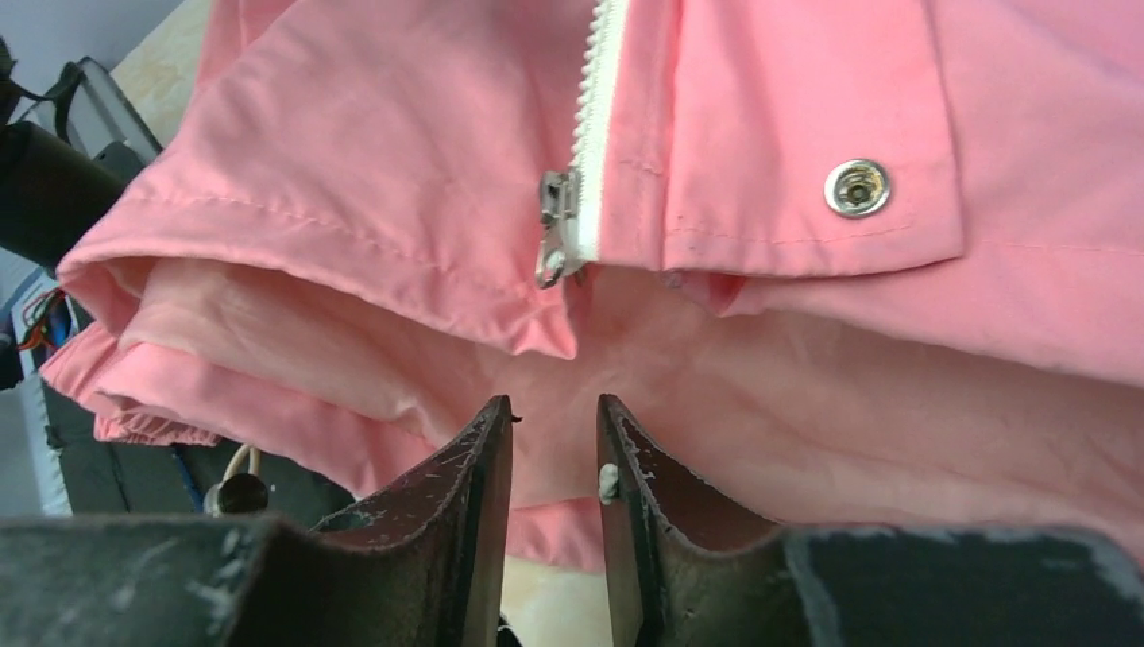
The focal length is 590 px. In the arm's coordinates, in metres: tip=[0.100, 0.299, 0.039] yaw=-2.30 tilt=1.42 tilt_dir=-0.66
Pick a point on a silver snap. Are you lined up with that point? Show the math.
Silver snap: at (858, 188)
Going straight down, the gripper lands at: (588, 436)
Error right in the picture: about 0.075 m
Error up in the picture: about 0.018 m
Picture right, in the arm's axes = (cos(yaw), sin(yaw)) = (cos(-2.30), sin(-2.30)) = (-0.666, -0.746)
Picture up, in the arm's axes = (-sin(yaw), cos(yaw)) = (0.746, -0.666)
Move = error right * picture right + error up * picture up = 0.075 * (-0.666, -0.746) + 0.018 * (0.746, -0.666) = (-0.037, -0.068) m
Goal = tip + move = (0.100, 0.299) + (-0.037, -0.068) = (0.063, 0.231) m
Distance to move = sqrt((-0.037)^2 + (-0.068)^2) = 0.077 m
Lined up (within 0.02 m)? 0.077 >= 0.02, so no
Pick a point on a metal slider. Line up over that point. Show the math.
Metal slider: at (551, 233)
Going straight down, the gripper lands at: (588, 436)
Error right in the picture: about 0.017 m, after correcting for the viewing angle (in raw pixels, the point is left of the landing spot)
Error up in the picture: about 0.019 m
Picture right, in the arm's axes = (cos(yaw), sin(yaw)) = (cos(-2.30), sin(-2.30)) = (-0.666, -0.746)
Picture up, in the arm's axes = (-sin(yaw), cos(yaw)) = (0.746, -0.666)
Move = error right * picture right + error up * picture up = 0.017 * (-0.666, -0.746) + 0.019 * (0.746, -0.666) = (0.003, -0.025) m
Goal = tip + move = (0.100, 0.299) + (0.003, -0.025) = (0.103, 0.274) m
Distance to move = sqrt(0.003^2 + (-0.025)^2) = 0.025 m
Lined up before the move (within 0.02 m)? 0.025 >= 0.02, so no
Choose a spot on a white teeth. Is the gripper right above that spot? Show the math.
White teeth: at (594, 81)
Going straight down, the gripper lands at: (588, 436)
Error right in the picture: about 0.030 m
Error up in the picture: about 0.046 m
Picture right, in the arm's axes = (cos(yaw), sin(yaw)) = (cos(-2.30), sin(-2.30)) = (-0.666, -0.746)
Picture up, in the arm's axes = (-sin(yaw), cos(yaw)) = (0.746, -0.666)
Move = error right * picture right + error up * picture up = 0.030 * (-0.666, -0.746) + 0.046 * (0.746, -0.666) = (0.014, -0.053) m
Goal = tip + move = (0.100, 0.299) + (0.014, -0.053) = (0.114, 0.246) m
Distance to move = sqrt(0.014^2 + (-0.053)^2) = 0.055 m
Lined up (within 0.02 m)? 0.055 >= 0.02, so no
